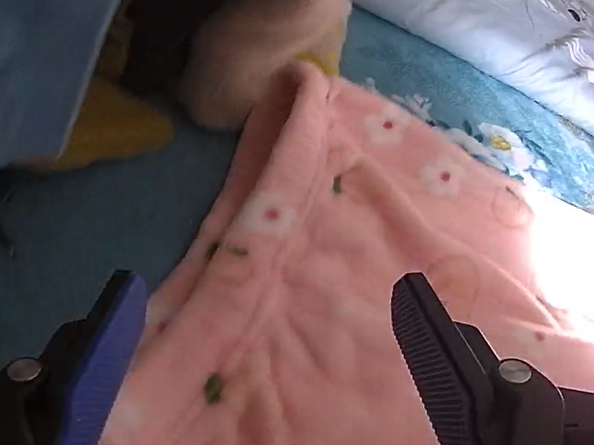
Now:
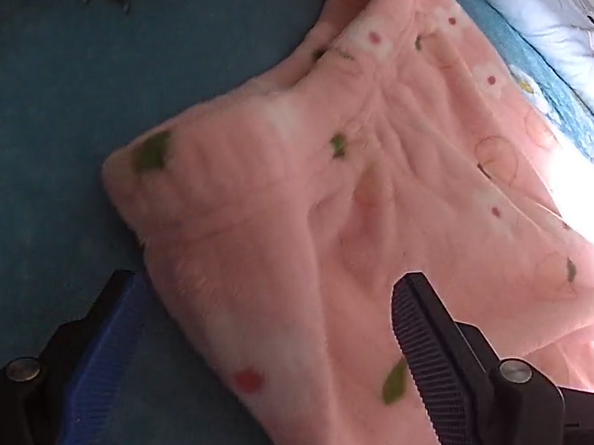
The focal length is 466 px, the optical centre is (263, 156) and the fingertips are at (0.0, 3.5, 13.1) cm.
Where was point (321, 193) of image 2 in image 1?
out of view
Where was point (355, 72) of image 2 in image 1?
[243, 276]
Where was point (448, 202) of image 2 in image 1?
[362, 393]
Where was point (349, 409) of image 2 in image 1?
out of view
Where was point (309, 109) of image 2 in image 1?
[169, 371]
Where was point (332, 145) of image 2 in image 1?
[205, 393]
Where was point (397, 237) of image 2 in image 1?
out of view
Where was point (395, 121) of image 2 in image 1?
[296, 315]
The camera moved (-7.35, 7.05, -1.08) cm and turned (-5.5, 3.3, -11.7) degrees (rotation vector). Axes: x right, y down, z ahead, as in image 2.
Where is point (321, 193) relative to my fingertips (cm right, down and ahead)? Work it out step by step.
In image 1: out of view, so can't triangulate
Depth by eye ≈ 16.6 cm
Right of the camera = (x - centre x) × depth / focal length = (321 - 263) × 16.6 / 466 = 2.1 cm
Down from the camera = (y - centre y) × depth / focal length = (193 - 156) × 16.6 / 466 = 1.3 cm
From the fingertips = (right, down, depth) - fingertips = (2.1, 1.3, 16.6) - (0.0, 3.5, 13.1) = (2.1, -2.2, 3.5) cm
Between the fingers? no
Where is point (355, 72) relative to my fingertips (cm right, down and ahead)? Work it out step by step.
In image 1: (243, 276)
Lens distortion: small
With the camera's turn undone = (243, 276) rotated by (5.5, -3.3, 11.7) degrees = (198, 221)
Disparity in x = 198 - 355 = -157 px
Pixels from centre = 198 - 263 = -65 px
Depth = (focal length × move right - pixels from centre × move ahead) / disparity = (466 × (-7.35) - (-65) × (-1.08)) / (-157) = (-3425.1 - 70.2) / (-157) = -3495.3 / (-157) = 22.3 cm
Right of the camera = (x - centre x) × depth / focal length = (355 - 263) × 22.3 / 466 = 4.4 cm
Down from the camera = (y - centre y) × depth / focal length = (72 - 156) × 22.3 / 466 = -4.0 cm
From the fingertips = (right, down, depth) - fingertips = (4.4, -4.0, 22.3) - (0.0, 3.5, 13.1) = (4.4, -7.5, 9.2) cm
Between the fingers? no
